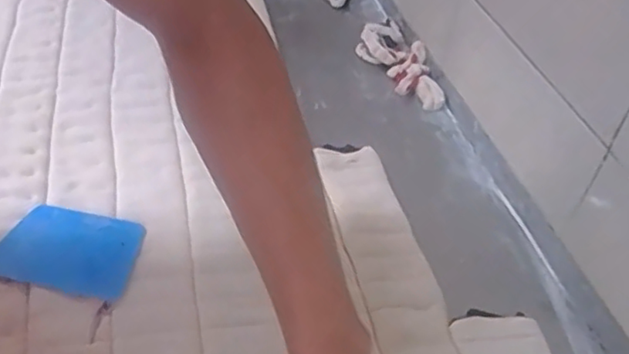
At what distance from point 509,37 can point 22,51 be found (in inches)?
22.91

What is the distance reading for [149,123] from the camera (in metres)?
0.68

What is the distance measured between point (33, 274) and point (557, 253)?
473 millimetres

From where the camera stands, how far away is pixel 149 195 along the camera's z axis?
58.5 cm

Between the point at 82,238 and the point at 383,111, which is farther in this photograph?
the point at 383,111

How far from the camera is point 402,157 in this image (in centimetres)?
71.6

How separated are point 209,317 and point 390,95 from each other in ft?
1.33

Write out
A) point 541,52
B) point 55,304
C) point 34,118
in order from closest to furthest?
1. point 55,304
2. point 541,52
3. point 34,118

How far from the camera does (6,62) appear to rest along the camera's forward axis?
748 millimetres

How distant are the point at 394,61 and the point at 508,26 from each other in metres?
0.20

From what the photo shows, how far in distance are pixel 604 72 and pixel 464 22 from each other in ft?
0.81

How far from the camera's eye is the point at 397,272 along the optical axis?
0.55m

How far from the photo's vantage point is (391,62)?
0.83 meters

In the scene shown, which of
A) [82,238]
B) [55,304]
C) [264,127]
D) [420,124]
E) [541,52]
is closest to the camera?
[264,127]

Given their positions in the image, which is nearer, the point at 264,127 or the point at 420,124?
the point at 264,127

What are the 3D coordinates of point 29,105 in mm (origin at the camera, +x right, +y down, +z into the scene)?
(-328, -82, 682)

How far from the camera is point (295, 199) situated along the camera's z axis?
0.38 meters

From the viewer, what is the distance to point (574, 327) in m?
0.56

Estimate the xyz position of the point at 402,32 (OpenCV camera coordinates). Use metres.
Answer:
(0.122, -0.202, 0.889)

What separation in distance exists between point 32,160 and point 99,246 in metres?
0.15

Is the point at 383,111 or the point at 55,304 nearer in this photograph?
the point at 55,304

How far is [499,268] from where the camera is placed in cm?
58.5

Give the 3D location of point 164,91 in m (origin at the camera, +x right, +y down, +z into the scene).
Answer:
(-0.182, -0.103, 0.731)
